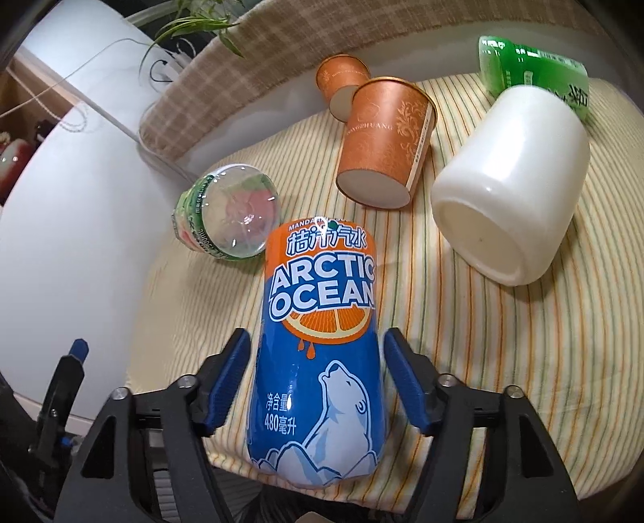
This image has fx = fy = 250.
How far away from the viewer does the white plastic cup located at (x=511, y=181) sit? ~0.065 m
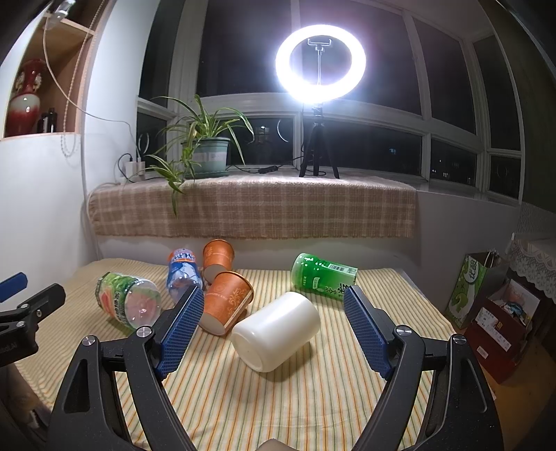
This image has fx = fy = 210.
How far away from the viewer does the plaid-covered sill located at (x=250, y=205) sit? ~0.468 m
